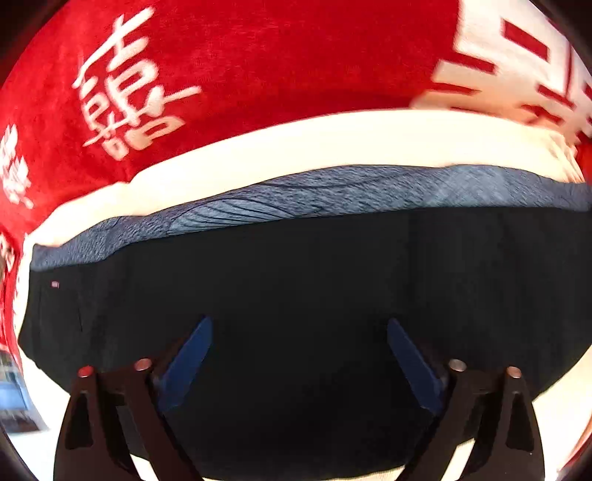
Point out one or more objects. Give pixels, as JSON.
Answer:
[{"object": "red blanket", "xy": [259, 55]}, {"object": "blue-grey patterned waistband", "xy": [314, 192]}]

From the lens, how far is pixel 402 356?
0.090 m

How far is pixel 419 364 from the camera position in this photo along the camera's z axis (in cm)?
7.4

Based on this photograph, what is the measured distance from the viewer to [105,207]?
0.180 metres

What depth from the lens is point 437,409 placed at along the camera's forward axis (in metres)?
0.053

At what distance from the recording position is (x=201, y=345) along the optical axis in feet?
0.331

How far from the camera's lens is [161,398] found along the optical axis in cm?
5.7
